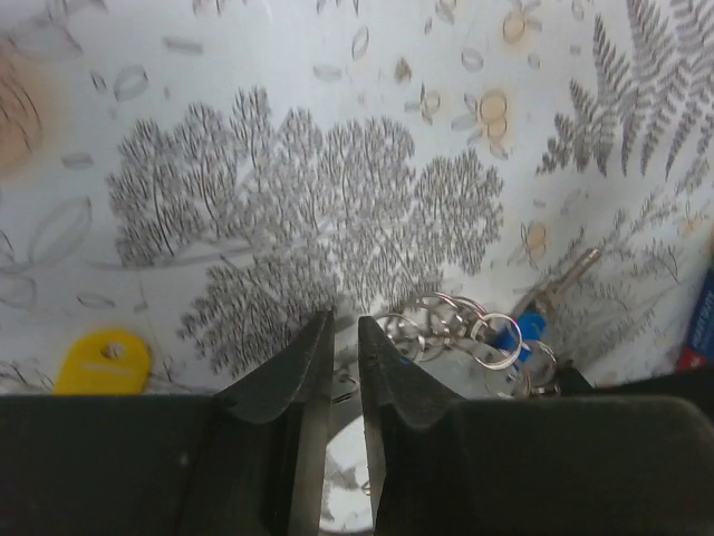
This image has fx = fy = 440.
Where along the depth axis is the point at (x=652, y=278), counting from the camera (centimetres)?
Roughly 22.9 centimetres from the viewpoint.
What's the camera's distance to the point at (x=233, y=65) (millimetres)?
The depth is 108 millimetres.
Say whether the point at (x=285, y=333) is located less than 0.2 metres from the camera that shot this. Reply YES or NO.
YES
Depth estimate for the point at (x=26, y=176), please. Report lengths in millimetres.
About 100 millimetres.
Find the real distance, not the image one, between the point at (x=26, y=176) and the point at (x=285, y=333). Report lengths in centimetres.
About 8.3 centimetres, straight-line.
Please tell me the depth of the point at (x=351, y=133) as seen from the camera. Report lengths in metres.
0.128 metres from the camera.
